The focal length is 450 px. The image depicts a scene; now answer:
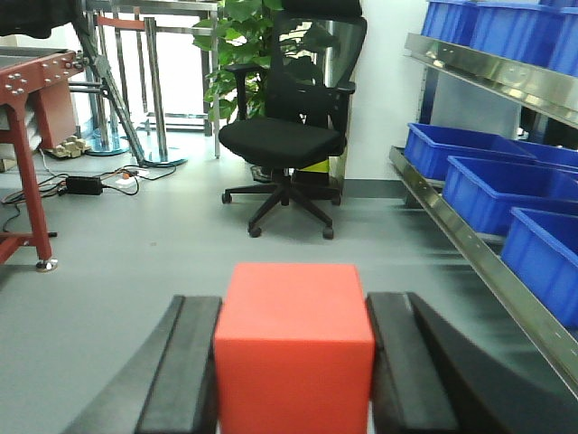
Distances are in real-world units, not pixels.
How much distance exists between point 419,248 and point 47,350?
1530 mm

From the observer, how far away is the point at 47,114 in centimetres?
179.2

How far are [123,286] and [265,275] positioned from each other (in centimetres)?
176.3

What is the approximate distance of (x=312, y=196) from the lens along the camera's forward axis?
2.511 meters

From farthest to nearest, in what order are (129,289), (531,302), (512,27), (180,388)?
1. (129,289)
2. (512,27)
3. (531,302)
4. (180,388)

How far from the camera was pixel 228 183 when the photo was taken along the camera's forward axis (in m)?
2.689

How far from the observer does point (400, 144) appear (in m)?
2.417

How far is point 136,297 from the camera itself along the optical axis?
166.4 cm

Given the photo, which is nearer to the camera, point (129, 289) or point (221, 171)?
point (129, 289)

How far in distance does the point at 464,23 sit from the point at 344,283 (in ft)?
5.836

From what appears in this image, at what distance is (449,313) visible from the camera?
5.442 feet

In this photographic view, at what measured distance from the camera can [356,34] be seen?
6.925 ft

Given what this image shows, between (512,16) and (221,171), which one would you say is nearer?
(512,16)

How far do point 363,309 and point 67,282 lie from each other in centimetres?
187.9

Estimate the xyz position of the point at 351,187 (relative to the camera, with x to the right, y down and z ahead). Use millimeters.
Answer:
(354, -78, 2540)

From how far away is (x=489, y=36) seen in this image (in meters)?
1.427

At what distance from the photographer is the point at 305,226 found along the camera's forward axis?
222.5 cm

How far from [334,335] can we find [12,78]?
5.796 ft

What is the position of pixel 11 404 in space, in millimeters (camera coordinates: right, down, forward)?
(-756, 554, 1222)

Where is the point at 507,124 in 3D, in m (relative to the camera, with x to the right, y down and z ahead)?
(1.166, -0.413, 2.424)

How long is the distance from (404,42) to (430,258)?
104.7cm

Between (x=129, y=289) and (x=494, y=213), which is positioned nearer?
(x=494, y=213)

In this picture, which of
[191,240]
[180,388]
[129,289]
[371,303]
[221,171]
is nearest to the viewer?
[180,388]
